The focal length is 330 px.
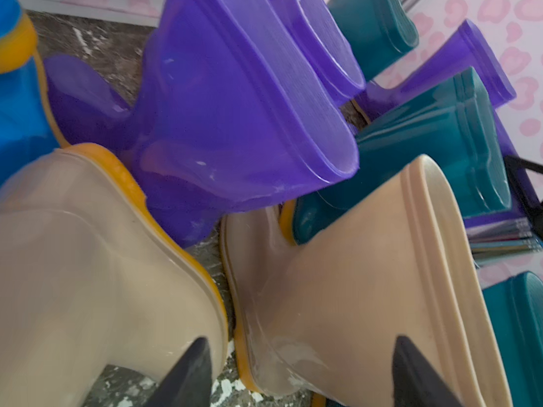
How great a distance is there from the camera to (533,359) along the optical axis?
0.255 m

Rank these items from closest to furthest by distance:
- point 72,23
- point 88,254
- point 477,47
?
point 88,254 → point 72,23 → point 477,47

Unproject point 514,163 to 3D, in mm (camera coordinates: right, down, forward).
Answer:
(286, -44, 361)

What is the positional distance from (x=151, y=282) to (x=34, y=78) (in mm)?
205

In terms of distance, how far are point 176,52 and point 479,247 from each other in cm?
64.0

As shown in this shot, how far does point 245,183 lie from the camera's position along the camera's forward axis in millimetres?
237

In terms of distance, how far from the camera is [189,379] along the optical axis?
0.083m

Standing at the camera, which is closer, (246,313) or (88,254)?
(88,254)

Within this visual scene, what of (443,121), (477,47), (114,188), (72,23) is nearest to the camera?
(114,188)

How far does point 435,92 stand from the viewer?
0.343m

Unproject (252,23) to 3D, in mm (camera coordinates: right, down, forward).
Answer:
(-11, -101, 190)

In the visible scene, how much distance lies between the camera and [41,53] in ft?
1.301

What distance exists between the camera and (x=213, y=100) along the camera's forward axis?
0.711ft

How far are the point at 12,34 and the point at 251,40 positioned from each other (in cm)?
20.2

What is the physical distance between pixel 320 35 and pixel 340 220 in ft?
0.496

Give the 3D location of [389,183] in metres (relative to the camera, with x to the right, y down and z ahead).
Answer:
(0.096, -0.015, 0.261)

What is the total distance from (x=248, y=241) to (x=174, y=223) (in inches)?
3.85

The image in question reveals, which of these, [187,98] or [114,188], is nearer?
[187,98]

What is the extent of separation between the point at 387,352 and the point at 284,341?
11.7 cm

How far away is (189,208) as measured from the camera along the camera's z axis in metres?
0.314

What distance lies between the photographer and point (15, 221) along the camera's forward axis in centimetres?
19.0

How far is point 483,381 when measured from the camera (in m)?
0.205

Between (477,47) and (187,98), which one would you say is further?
(477,47)
